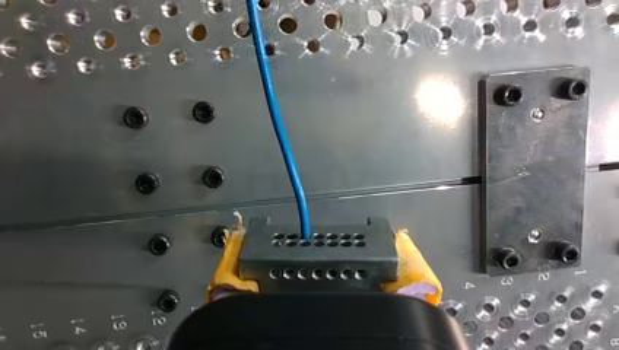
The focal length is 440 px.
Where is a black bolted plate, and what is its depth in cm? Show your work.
Pixel: (536, 168)
Endpoints: (534, 69), (534, 270)
Apparent size = 270 − 69 = 201 px
Real size ≈ 9.9 cm
Depth = focal length × real size ÷ apparent size = 440 × 9.9 ÷ 201 = 21.7 cm
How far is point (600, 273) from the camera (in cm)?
23.3
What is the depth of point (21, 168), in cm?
20.2
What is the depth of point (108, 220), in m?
0.211
